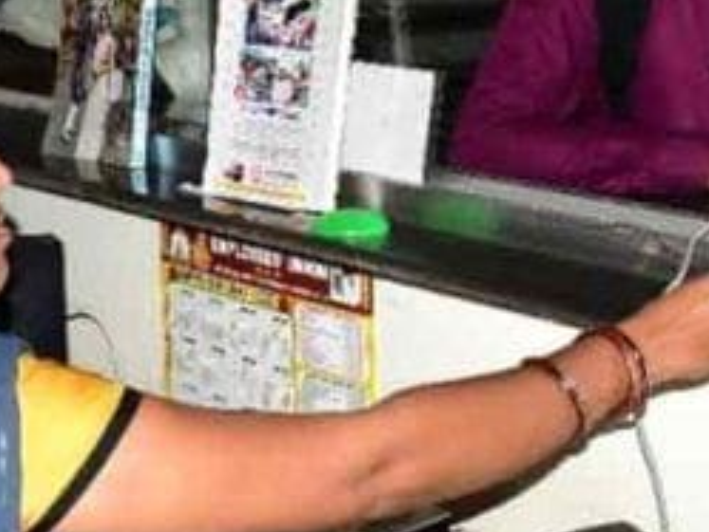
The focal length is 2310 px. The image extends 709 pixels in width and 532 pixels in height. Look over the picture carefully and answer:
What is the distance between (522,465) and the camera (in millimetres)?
1749

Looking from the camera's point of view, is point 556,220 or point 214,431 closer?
point 214,431

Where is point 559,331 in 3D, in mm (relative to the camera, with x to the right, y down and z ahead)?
(181, 58, 2046)

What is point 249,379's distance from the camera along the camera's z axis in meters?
2.38

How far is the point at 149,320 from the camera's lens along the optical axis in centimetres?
255

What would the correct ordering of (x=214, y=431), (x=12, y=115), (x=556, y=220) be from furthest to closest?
(x=12, y=115), (x=556, y=220), (x=214, y=431)

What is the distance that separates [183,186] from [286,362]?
0.29m

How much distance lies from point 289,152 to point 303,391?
0.25 m

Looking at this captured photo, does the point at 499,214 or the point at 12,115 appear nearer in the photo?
the point at 499,214

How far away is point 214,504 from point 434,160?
0.89 m

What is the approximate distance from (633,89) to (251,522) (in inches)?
43.3

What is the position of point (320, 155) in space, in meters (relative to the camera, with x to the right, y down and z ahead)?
(-0.03, -0.11, 2.34)

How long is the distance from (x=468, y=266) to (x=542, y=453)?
41 cm

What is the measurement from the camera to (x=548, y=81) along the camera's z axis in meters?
2.62

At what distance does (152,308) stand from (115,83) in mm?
278

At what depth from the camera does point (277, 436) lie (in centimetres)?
164

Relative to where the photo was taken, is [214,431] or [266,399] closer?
[214,431]

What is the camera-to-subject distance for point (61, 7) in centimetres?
282

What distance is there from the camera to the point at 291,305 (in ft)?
7.63

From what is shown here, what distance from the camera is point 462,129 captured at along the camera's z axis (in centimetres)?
248

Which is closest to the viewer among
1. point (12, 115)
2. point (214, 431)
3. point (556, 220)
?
point (214, 431)

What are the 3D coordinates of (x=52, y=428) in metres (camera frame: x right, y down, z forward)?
(-0.20, 0.11, 1.54)

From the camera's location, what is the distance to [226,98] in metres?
2.45
